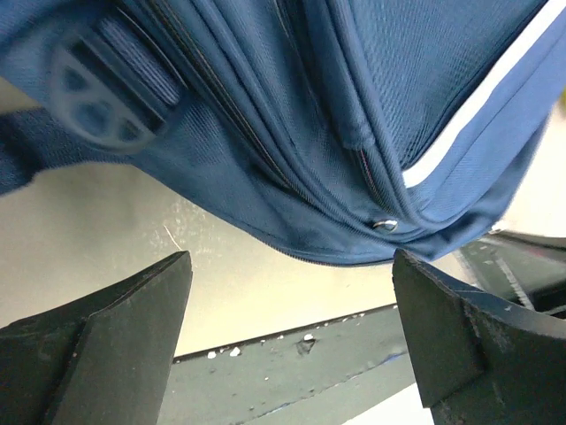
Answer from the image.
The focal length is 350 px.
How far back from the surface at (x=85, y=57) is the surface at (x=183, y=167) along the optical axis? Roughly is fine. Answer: about 3 cm
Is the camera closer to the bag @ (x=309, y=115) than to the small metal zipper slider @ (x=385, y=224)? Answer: yes
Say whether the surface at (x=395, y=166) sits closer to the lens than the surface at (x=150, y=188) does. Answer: yes
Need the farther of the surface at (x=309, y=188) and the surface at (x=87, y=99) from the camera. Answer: the surface at (x=309, y=188)
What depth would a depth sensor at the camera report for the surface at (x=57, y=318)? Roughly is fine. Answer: about 8 cm
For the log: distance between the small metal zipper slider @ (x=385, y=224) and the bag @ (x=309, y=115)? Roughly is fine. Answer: about 7 cm
